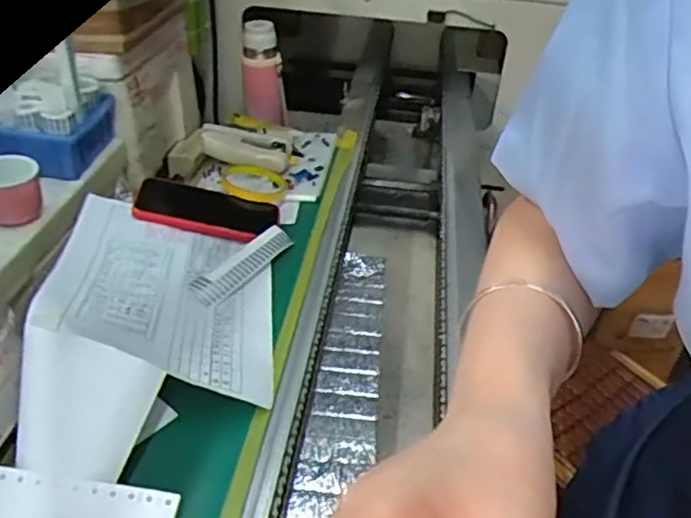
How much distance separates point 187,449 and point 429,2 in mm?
810

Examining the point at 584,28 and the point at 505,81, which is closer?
the point at 584,28

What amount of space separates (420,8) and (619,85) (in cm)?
89.2

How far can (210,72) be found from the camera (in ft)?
3.75

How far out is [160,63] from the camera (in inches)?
34.21

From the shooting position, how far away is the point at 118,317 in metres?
0.56

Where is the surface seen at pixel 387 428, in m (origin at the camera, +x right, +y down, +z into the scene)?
(0.044, 0.179, 0.674)

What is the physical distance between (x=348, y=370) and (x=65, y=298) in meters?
0.32

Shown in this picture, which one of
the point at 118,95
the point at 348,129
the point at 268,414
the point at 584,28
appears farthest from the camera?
the point at 348,129

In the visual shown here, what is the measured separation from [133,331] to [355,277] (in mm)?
377

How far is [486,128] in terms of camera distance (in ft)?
4.07

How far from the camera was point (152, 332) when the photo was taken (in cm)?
55.4

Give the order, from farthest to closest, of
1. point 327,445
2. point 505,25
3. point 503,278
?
point 505,25
point 327,445
point 503,278

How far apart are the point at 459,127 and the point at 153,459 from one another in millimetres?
811

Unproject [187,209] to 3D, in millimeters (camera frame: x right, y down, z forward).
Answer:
(-180, -56, 733)

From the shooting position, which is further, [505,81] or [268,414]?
[505,81]

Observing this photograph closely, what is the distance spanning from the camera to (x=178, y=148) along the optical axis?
1.00 metres

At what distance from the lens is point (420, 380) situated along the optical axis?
744mm

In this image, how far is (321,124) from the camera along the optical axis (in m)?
1.23

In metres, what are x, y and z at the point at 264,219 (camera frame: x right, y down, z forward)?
(-0.100, -0.049, 0.791)

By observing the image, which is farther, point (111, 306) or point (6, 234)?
point (6, 234)

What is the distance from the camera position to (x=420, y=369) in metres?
0.76

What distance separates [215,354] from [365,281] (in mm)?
344
